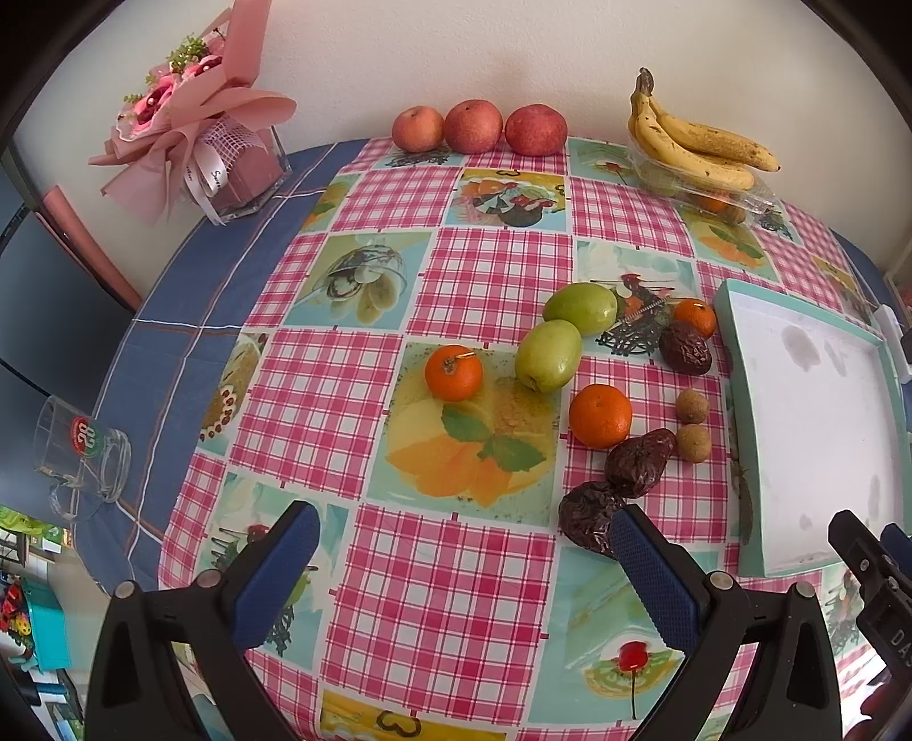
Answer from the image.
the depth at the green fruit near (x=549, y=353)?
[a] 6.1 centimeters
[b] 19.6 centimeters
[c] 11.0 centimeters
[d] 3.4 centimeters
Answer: b
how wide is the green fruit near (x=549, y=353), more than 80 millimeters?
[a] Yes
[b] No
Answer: b
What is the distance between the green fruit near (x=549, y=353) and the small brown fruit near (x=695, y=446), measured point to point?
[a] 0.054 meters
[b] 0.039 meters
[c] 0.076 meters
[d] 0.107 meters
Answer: d
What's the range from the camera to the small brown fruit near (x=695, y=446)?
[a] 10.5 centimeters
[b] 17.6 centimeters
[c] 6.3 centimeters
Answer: b
